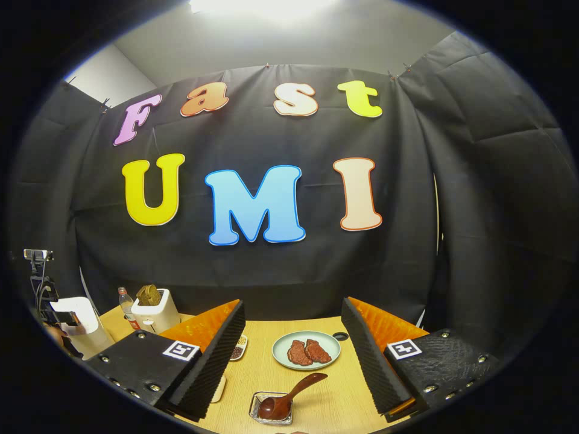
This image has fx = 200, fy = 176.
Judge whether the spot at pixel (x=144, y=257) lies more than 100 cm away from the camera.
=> no
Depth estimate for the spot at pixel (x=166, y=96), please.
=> It's roughly 63.7 cm from the lens.
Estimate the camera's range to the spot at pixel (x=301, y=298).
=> It's roughly 66.0 cm from the lens.
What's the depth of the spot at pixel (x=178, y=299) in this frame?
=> Close to 63.5 cm.
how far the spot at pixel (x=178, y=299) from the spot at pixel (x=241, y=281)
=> 30.9 cm or so.
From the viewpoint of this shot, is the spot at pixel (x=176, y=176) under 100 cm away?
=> yes
